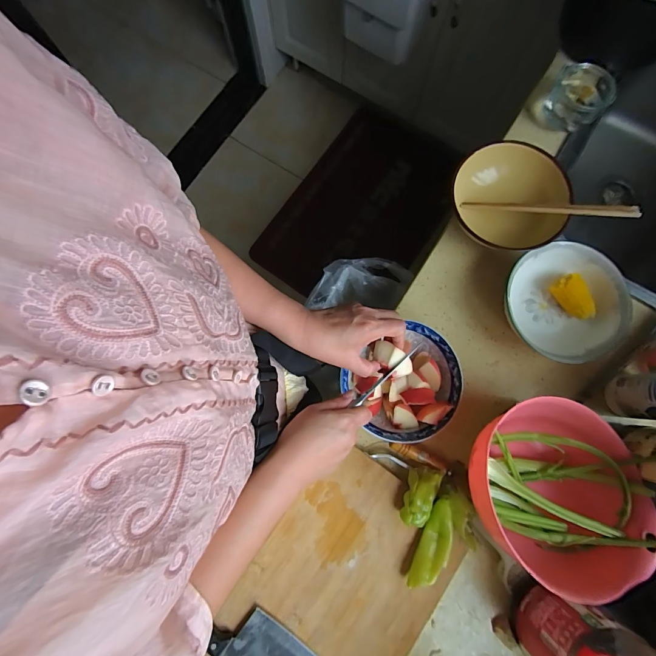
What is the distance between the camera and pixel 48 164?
171mm

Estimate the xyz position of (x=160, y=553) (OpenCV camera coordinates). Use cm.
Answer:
(-8.4, 11.3, 17.3)

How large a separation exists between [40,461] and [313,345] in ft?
0.89

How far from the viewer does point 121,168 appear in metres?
0.20

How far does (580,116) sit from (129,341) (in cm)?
74.6

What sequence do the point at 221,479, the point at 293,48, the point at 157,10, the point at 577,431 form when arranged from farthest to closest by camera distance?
the point at 157,10
the point at 293,48
the point at 577,431
the point at 221,479

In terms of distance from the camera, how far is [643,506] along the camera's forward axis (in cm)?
41.2

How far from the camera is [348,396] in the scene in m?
0.42

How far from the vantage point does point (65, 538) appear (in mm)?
152

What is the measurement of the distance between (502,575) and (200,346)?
52.3 cm

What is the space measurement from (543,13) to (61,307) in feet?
3.85

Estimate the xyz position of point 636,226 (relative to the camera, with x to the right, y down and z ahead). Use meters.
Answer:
(0.705, -0.231, 0.786)

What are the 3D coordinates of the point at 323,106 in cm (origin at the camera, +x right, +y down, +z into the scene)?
(-2.0, -98.5, 153.3)

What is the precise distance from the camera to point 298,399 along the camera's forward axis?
0.44 m

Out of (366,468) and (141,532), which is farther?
(366,468)

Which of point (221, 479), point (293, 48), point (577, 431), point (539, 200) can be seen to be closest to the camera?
point (221, 479)

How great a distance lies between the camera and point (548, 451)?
0.49 metres

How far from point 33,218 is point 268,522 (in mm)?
305

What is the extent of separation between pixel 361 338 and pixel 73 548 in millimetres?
293

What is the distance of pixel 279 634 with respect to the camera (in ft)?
1.50

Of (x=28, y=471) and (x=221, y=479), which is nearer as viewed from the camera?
(x=28, y=471)

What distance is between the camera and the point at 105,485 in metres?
0.17
